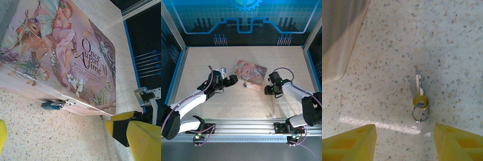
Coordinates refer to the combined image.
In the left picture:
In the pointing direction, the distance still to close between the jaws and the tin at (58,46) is 12.8 cm.
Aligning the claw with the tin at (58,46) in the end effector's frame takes 1.3 cm left and 2.3 cm up.
